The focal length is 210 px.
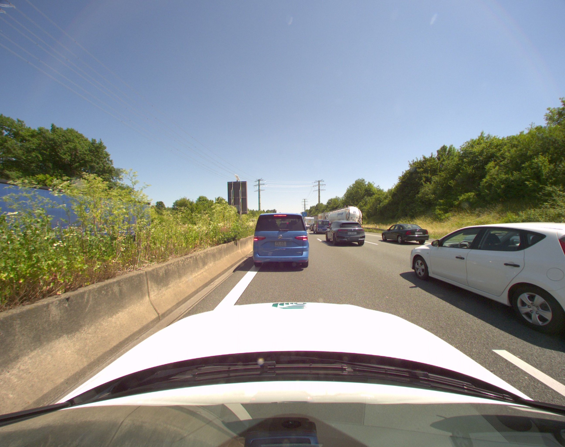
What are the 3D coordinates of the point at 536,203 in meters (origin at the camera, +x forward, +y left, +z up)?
(17.89, -21.21, 1.55)

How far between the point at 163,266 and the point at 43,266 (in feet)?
6.08

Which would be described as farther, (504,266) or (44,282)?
(504,266)

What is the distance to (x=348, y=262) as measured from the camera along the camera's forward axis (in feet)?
26.3

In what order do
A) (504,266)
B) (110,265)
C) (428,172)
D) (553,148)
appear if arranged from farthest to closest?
(428,172) > (553,148) > (504,266) > (110,265)

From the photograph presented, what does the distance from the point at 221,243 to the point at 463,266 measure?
6.75m

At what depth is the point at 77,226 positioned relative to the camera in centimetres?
395

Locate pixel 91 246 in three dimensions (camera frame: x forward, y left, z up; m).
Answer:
(3.06, 2.82, -0.34)

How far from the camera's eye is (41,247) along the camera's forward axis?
92.1 inches

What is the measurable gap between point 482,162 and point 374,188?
39460 mm

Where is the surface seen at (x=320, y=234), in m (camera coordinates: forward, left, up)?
(28.61, -4.55, -1.60)

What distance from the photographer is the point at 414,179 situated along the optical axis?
35759 mm

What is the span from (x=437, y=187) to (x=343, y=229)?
27.4 m

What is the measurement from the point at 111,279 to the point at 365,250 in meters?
10.7

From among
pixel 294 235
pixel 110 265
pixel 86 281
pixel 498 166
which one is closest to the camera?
pixel 86 281

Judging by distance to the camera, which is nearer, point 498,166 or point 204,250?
point 204,250

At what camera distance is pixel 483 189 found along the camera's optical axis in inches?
925

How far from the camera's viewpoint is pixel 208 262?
19.5 feet

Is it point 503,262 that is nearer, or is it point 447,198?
point 503,262

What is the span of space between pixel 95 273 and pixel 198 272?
262 cm

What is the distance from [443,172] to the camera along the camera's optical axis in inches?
1266

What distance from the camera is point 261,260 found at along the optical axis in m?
6.74

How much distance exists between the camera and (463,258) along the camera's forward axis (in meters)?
4.15
